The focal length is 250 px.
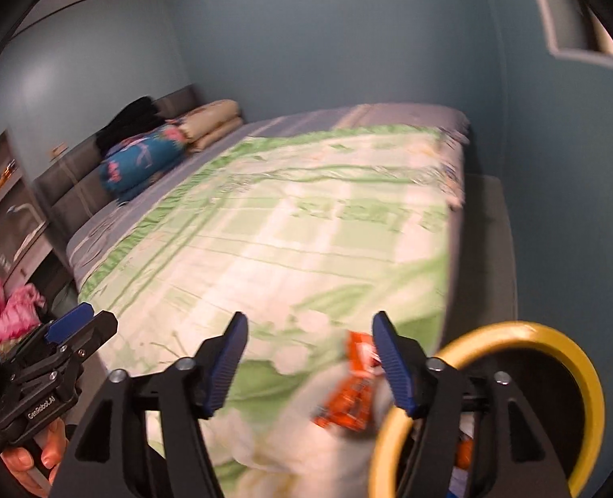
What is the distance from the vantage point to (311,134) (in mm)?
952

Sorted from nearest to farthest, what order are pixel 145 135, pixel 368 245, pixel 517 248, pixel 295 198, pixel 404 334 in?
pixel 404 334
pixel 368 245
pixel 295 198
pixel 517 248
pixel 145 135

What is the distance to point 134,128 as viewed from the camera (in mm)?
1241

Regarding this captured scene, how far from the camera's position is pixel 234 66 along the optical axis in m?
1.641

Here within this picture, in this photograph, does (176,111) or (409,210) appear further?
(176,111)

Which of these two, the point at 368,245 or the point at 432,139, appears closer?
the point at 368,245

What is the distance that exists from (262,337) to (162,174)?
5.246ft

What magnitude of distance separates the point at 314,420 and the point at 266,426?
61 millimetres

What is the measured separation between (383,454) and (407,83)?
66.20 inches

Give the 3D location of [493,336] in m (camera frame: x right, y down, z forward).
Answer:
(0.190, 0.089, 0.187)

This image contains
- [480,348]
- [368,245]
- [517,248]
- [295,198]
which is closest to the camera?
[480,348]

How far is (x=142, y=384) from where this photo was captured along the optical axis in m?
0.067

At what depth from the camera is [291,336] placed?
0.339m

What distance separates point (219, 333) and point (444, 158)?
0.724 m

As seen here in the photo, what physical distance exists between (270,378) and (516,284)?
3.183 feet

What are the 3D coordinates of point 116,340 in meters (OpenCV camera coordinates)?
(-0.431, 0.204, 0.408)

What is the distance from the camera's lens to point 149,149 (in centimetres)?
127.3

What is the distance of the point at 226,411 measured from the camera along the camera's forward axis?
26.2 cm

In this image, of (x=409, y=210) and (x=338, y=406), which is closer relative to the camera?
(x=338, y=406)

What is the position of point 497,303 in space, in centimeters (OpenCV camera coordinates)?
(71.1, 20.2, 70.0)

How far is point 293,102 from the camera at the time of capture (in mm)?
1686

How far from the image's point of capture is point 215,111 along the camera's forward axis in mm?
1696

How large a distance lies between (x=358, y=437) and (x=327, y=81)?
185.1 centimetres
